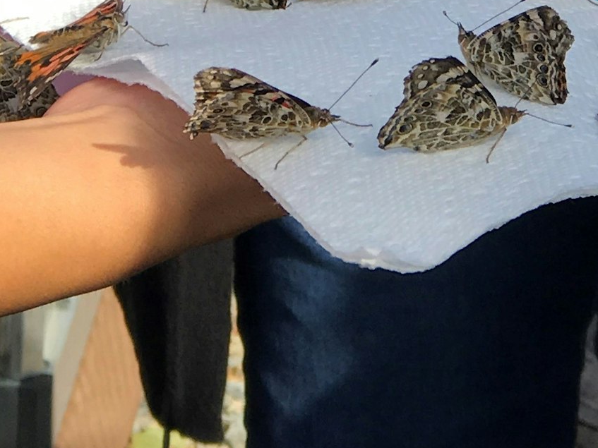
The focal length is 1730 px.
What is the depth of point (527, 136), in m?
0.477
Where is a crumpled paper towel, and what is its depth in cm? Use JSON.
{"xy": [334, 51], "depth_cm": 51.8}
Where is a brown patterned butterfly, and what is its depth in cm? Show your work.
Position in the image: (255, 109)
Edge pixels: (194, 103), (362, 125)
Apparent size = sqrt((362 - 194)^2 + (125 - 103)^2) = 169 px
True size: about 4.6 cm
Distance from the camera = focal length * true size / apparent size = 1730 * 4.6 / 169 = 47.1 cm
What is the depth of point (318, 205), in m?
0.452
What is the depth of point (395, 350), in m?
0.624
